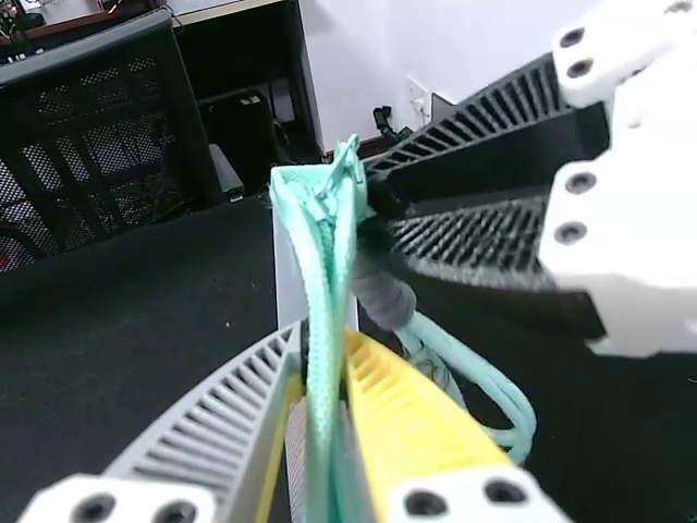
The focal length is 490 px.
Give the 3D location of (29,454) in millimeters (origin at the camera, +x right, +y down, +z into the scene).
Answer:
(-252, 154, 388)

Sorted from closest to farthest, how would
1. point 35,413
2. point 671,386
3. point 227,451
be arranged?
point 227,451 → point 671,386 → point 35,413

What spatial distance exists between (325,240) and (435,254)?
0.103 ft

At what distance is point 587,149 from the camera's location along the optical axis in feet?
0.402

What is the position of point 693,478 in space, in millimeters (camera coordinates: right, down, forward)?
(181, 115, 257)

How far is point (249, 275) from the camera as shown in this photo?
0.483 metres

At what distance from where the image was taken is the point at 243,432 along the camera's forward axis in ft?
0.314

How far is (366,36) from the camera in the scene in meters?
1.587

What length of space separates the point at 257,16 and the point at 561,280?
1.610m

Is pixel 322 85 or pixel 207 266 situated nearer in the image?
pixel 207 266

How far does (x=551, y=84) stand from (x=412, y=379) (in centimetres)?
8.6

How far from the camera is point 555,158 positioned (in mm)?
128

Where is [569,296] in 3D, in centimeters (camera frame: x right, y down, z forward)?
(4.5, 0.7, 10.0)

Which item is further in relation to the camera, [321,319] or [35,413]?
[35,413]

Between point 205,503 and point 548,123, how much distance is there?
0.113 meters

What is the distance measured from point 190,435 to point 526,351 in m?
0.291

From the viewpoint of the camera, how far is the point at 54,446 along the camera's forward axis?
388 millimetres

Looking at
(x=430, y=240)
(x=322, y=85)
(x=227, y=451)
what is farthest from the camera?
(x=322, y=85)

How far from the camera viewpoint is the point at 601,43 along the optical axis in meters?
0.118

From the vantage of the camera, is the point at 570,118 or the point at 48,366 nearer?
the point at 570,118

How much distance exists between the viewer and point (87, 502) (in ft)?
0.245

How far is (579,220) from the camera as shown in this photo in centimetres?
9.9
